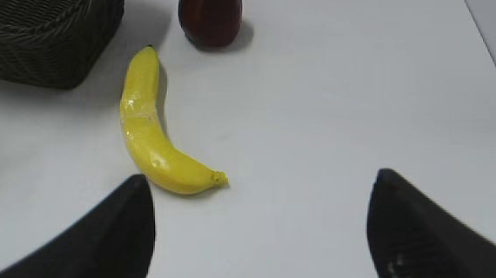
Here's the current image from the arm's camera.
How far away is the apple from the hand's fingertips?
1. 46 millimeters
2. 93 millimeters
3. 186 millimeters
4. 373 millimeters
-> 4
